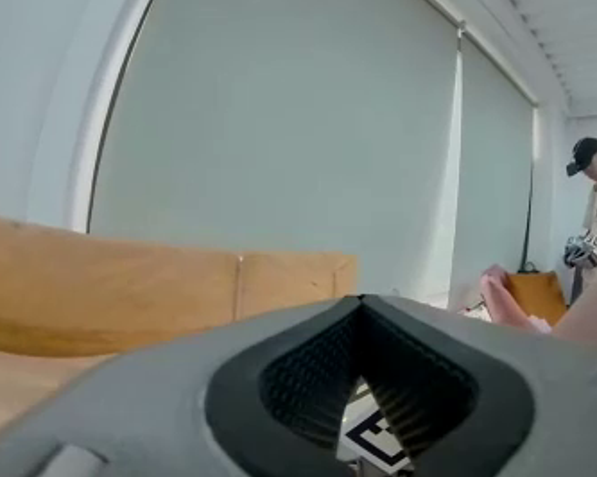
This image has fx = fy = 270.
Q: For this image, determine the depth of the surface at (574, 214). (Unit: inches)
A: ~89.1 in
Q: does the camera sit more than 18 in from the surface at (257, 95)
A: Yes
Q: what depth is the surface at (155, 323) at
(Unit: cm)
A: ~68.8 cm
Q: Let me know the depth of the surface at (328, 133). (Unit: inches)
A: ~43.2 in
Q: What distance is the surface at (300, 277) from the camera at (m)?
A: ~0.852 m
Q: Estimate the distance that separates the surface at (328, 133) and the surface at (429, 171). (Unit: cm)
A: ~72.6 cm
